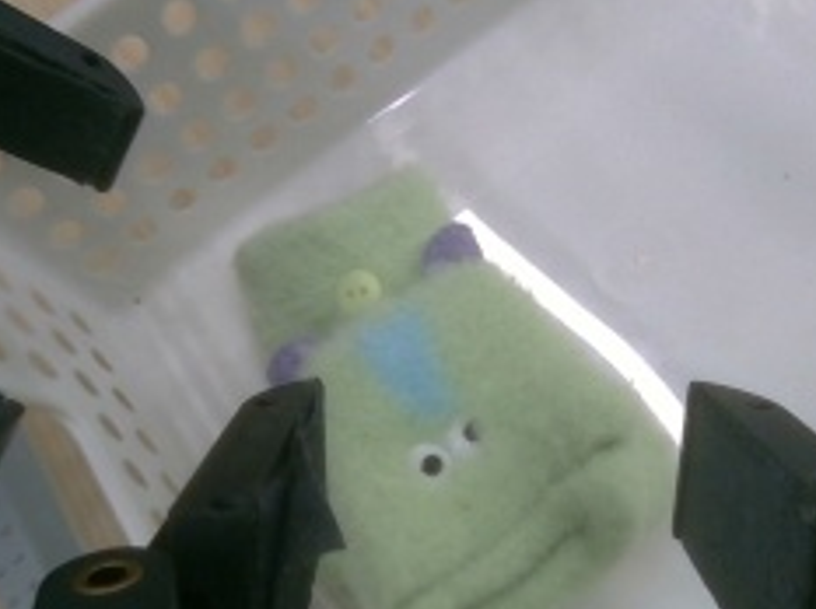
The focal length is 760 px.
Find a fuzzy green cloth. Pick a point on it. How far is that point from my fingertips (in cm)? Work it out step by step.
Where the fingertips would meet: at (493, 429), depth ≈ 11.2 cm
Fuzzy green cloth: at (499, 446), depth ≈ 15.8 cm
Ahead = object depth - fingertip depth = 15.8 - 11.2 = 4.6 cm
Right of the fingertips ≈ 0.5 cm
Down from the fingertips ≈ 0.6 cm
Straight-line distance = √(ahead² + right² + down²) = √(4.6² + 0.5² + 0.6²) = 4.7 cm
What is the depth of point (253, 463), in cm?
7.8
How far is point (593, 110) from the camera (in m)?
0.233
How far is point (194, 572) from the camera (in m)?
0.068
